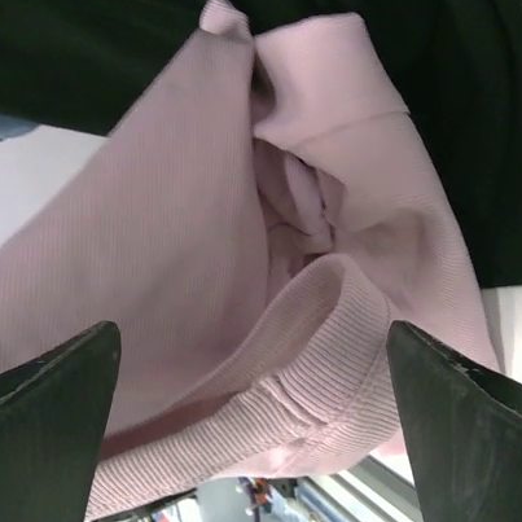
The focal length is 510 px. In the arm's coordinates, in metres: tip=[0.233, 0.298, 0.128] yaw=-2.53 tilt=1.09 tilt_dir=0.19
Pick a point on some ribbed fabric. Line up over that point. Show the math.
Ribbed fabric: pixel (254, 224)
Going straight down, the gripper lands at: (322, 306)
Offset right in the picture ~ -0.057 m
Offset up in the picture ~ 0.004 m
Picture right, in the arm's axes = (cos(yaw), sin(yaw)) = (cos(-2.53), sin(-2.53)) = (-0.819, -0.574)
Picture up, in the arm's axes = (-sin(yaw), cos(yaw)) = (0.574, -0.819)
Move = offset right * picture right + offset up * picture up = -0.057 * (-0.819, -0.574) + 0.004 * (0.574, -0.819) = (0.049, 0.029) m
Target = tip + move = (0.233, 0.298) + (0.049, 0.029) = (0.282, 0.327) m
Distance to move = sqrt(0.049**2 + 0.029**2) = 0.057 m
Lined up before the move (within 0.02 m)? 0.057 >= 0.02, so no
